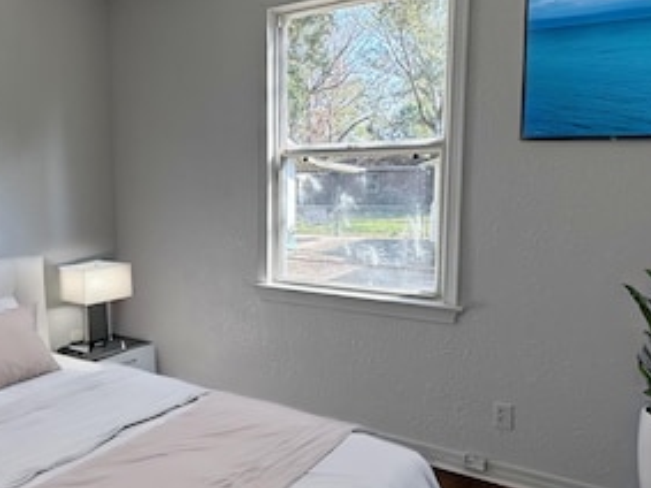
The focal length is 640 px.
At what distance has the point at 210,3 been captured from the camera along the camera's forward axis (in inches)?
137

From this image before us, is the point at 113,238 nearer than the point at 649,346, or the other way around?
the point at 649,346

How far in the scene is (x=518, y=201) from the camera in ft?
9.61

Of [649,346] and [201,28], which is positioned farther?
[201,28]

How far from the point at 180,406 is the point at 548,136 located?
1.85 meters

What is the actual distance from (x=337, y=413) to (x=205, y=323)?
3.02 feet

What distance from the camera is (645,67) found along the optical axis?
8.74 feet

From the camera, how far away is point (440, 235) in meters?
3.12

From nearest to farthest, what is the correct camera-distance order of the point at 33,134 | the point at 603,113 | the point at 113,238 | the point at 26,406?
the point at 26,406 → the point at 603,113 → the point at 33,134 → the point at 113,238

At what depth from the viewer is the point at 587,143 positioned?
278 cm

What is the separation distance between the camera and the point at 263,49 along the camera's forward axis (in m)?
3.38

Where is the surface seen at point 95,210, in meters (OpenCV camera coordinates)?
(-1.45, -0.21, 3.78)

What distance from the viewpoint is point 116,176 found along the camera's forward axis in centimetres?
390

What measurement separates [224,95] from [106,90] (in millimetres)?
879

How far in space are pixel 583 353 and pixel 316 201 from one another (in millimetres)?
1417

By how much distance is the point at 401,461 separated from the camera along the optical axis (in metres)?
2.15

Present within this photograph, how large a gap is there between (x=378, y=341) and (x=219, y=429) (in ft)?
4.13

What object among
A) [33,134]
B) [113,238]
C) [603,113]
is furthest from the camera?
[113,238]

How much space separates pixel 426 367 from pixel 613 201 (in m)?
1.07

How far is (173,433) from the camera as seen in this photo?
2137mm

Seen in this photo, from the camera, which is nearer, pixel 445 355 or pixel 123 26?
pixel 445 355

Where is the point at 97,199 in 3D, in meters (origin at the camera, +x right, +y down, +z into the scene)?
(-1.44, -0.28, 3.79)

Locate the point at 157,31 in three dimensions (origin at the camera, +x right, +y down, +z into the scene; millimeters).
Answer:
(-1007, -1255, 3641)
